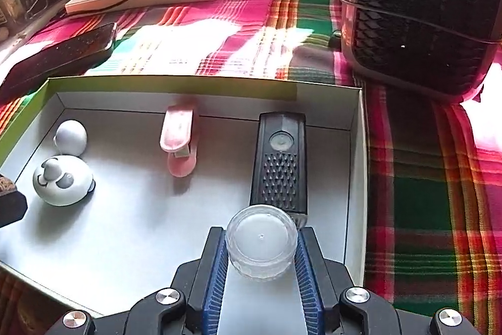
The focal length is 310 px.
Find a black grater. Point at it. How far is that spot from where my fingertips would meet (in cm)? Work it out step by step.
Where the fingertips would meet: at (260, 244), depth ≈ 12.9 cm
Black grater: at (281, 167), depth ≈ 15.4 cm
Ahead = object depth − fingertip depth = 15.4 − 12.9 = 2.5 cm
Right of the fingertips ≈ 1.0 cm
Down from the fingertips ≈ -3.2 cm
Distance = √(ahead² + right² + down²) = √(2.5² + 1.0² + (-3.2)²) = 4.2 cm
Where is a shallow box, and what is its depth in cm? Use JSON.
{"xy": [98, 253], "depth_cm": 15.3}
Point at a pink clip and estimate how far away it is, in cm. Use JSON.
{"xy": [180, 142], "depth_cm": 16.6}
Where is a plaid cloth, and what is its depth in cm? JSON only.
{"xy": [497, 215], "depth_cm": 14.9}
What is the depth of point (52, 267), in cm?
14.8
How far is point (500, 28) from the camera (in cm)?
14.2
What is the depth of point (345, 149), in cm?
18.4
